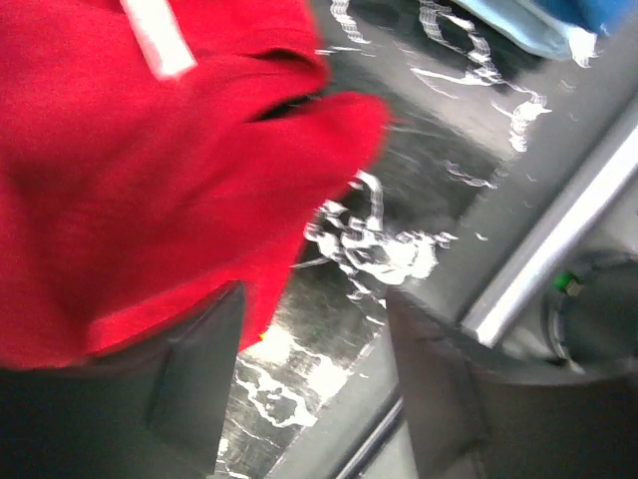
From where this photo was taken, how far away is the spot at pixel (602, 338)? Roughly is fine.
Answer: 18 cm
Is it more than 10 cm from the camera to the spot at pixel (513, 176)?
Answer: yes
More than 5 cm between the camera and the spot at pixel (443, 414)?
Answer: yes
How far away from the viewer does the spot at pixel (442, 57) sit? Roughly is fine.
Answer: 20 cm
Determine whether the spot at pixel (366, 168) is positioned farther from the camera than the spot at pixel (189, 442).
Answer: yes
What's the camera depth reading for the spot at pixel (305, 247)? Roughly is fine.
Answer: 21 cm
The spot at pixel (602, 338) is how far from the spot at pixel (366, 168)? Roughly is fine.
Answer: 14 cm
